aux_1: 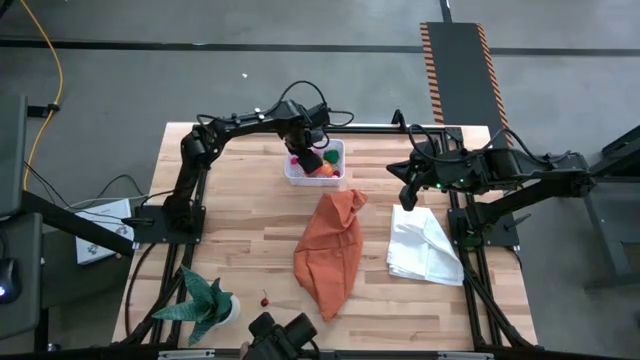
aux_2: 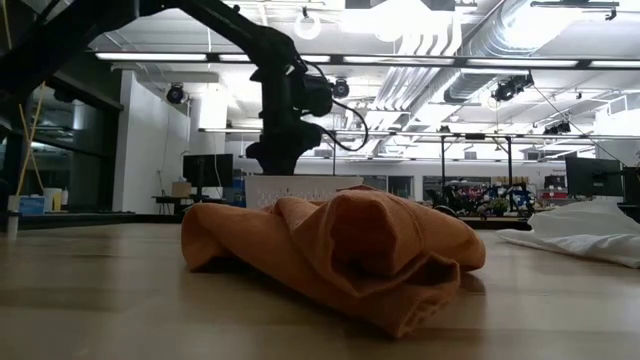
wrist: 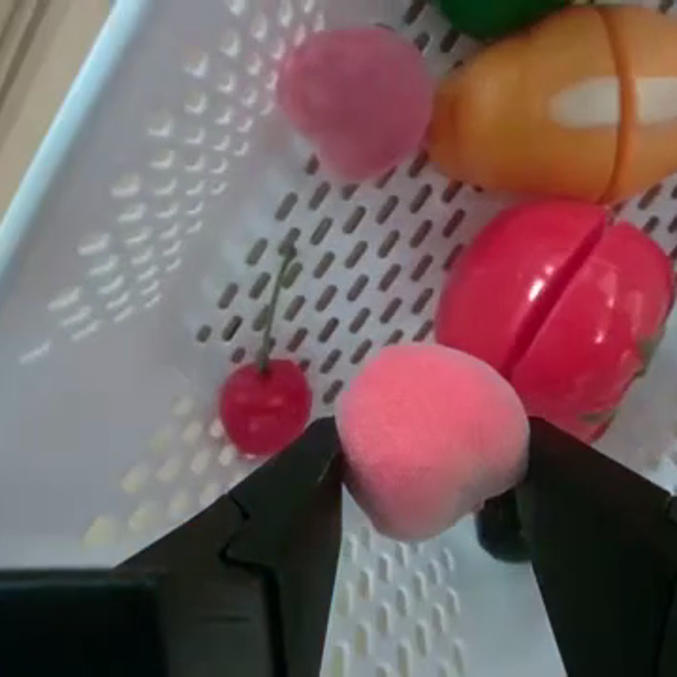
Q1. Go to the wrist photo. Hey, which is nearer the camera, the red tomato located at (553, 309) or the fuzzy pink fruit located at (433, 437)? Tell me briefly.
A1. The fuzzy pink fruit is closer.

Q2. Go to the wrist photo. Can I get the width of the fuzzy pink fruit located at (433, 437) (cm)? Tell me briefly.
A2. About 2.9 centimetres, judging by the image.

